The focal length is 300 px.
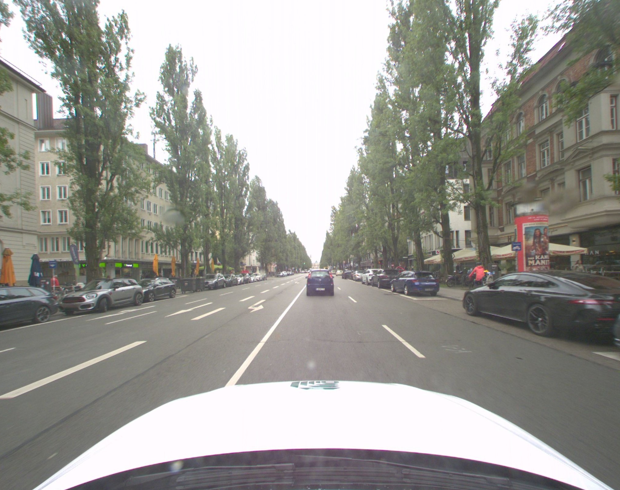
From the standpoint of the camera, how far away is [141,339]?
6911mm

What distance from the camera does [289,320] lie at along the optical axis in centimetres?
886

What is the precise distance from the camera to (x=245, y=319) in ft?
29.8

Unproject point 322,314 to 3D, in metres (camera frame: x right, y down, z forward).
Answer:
(0.44, 2.38, 10.09)

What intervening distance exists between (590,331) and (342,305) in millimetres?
7999

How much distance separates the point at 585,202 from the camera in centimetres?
1789

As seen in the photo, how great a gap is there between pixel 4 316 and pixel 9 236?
18897 millimetres

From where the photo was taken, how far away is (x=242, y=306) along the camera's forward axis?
512 inches

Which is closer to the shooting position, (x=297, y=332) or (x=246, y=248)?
(x=297, y=332)

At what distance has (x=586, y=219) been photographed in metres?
17.8

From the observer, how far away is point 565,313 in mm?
5872

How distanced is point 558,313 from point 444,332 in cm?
221

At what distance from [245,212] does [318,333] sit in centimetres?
5314

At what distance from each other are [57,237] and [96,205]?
727 inches

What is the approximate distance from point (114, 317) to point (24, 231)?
65.7 ft

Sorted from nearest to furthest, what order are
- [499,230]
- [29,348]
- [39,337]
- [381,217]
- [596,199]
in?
1. [29,348]
2. [39,337]
3. [596,199]
4. [499,230]
5. [381,217]

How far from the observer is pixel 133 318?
1060 centimetres

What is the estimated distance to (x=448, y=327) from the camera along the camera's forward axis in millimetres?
7557

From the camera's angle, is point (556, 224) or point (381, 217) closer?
point (556, 224)

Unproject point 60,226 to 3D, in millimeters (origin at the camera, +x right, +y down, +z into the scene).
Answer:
(-28304, -1930, 33899)

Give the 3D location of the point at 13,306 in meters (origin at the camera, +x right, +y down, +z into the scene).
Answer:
(-10.00, 2.06, 9.87)

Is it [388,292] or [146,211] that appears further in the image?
[146,211]

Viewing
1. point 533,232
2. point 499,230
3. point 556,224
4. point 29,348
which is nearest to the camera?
point 29,348
